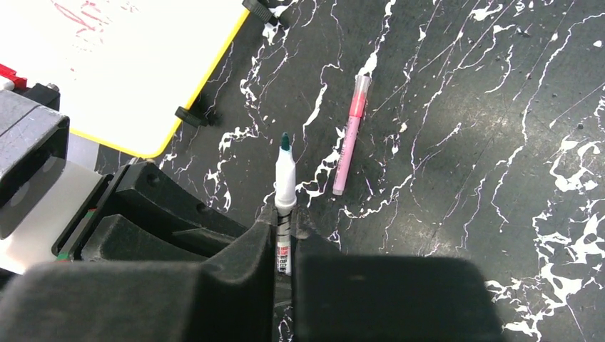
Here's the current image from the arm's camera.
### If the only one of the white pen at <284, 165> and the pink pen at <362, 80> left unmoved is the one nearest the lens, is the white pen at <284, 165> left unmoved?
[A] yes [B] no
A

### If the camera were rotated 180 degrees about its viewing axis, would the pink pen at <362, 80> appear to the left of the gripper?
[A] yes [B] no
A

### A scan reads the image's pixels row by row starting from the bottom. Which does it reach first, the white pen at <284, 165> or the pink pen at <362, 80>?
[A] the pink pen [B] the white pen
B

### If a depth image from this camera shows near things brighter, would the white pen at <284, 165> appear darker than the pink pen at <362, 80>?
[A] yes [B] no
B

